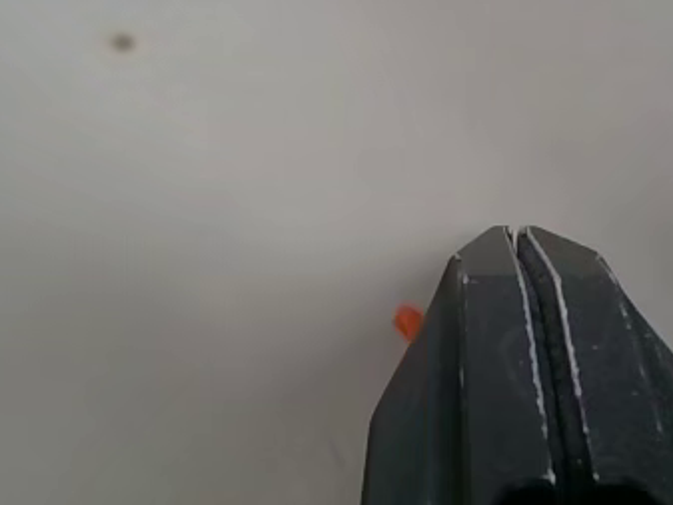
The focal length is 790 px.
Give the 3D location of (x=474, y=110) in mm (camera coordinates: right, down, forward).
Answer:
(21, -21, 115)

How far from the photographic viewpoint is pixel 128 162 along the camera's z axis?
0.112m

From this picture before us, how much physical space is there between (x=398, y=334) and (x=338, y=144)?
0.101ft

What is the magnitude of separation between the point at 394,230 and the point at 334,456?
1.25 inches

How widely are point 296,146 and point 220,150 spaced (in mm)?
11

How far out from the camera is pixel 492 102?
0.379ft

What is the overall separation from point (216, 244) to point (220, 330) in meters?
0.012

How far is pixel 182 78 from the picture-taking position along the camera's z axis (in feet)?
0.392

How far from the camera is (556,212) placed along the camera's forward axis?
0.107 metres

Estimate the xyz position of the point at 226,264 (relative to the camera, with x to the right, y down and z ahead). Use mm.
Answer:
(-14, 1, 105)

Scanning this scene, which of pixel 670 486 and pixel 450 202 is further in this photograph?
pixel 450 202

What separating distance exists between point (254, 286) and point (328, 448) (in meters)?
0.024

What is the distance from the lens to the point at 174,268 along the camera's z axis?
4.12 inches

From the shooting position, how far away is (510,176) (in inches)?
4.31

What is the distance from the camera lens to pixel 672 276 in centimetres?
10.1

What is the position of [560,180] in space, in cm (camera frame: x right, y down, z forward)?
(3.2, -1.0, 10.9)

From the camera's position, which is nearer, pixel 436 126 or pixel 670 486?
pixel 670 486

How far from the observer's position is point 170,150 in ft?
0.373

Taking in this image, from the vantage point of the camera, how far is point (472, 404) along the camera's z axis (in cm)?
6.2
